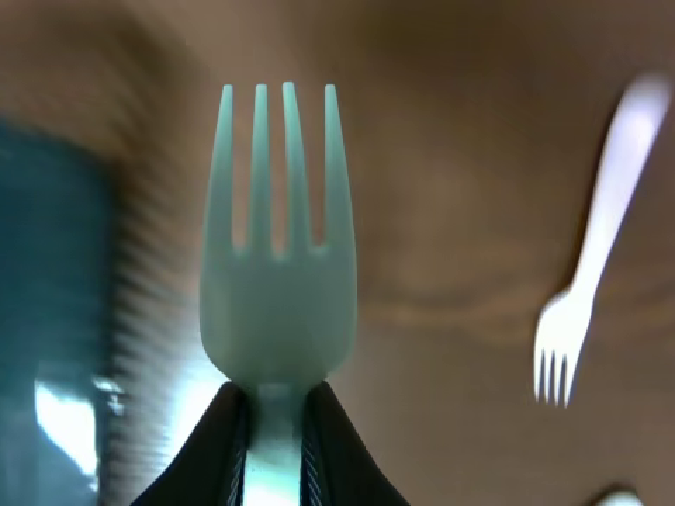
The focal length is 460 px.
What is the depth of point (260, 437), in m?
0.092
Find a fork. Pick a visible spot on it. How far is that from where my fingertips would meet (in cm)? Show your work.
Where the fingertips would meet: at (270, 418), depth ≈ 9.5 cm
Fork: at (564, 318), depth ≈ 24.7 cm
Ahead = object depth − fingertip depth = 24.7 − 9.5 = 15.2 cm
Right of the fingertips ≈ 16.0 cm
Down from the fingertips ≈ 0.2 cm
Straight-line distance = √(ahead² + right² + down²) = √(15.2² + 16.0² + 0.2²) = 22.1 cm
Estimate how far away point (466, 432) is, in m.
0.256
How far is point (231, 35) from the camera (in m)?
0.232
